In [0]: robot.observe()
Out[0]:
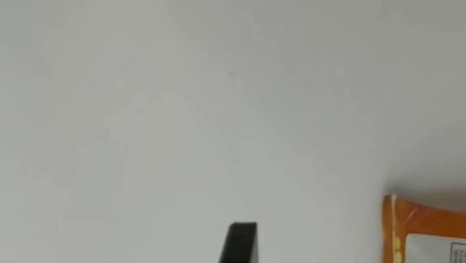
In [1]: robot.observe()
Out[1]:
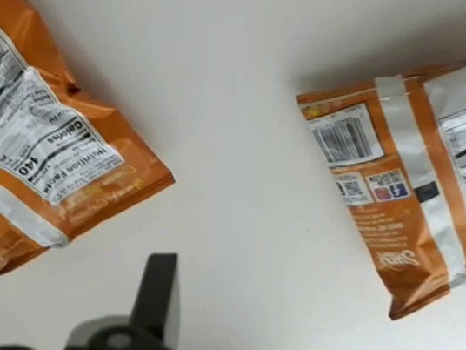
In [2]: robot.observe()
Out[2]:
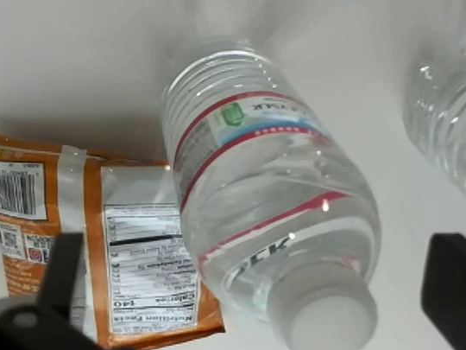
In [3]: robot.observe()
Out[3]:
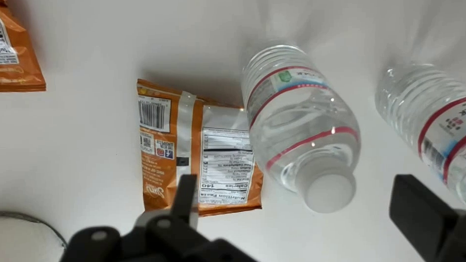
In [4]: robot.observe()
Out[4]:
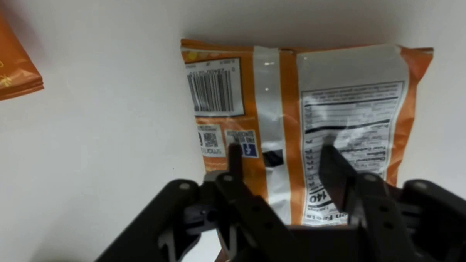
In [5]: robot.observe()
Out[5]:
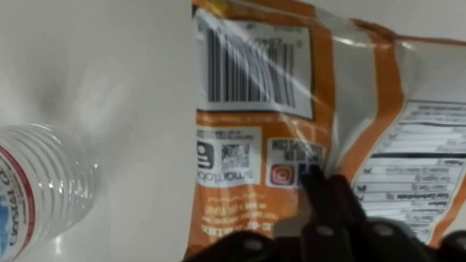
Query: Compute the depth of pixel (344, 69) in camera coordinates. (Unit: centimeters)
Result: roughly 15.4 centimetres
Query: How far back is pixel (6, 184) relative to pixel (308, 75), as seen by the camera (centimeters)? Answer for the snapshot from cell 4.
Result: roughly 7.5 centimetres
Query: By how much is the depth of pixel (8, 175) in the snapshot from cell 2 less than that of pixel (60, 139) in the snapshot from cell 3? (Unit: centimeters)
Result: 5.4 centimetres
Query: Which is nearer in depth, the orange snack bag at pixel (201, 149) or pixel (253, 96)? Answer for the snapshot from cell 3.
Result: pixel (253, 96)
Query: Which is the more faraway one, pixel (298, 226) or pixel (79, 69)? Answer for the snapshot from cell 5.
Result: pixel (79, 69)
